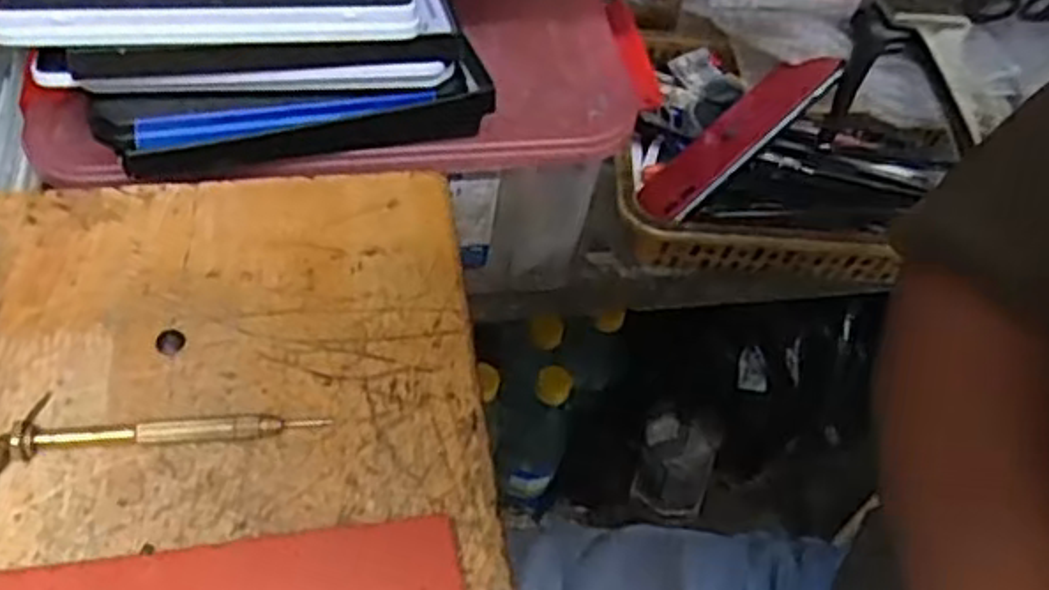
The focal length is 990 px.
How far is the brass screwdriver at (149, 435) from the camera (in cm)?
35.3
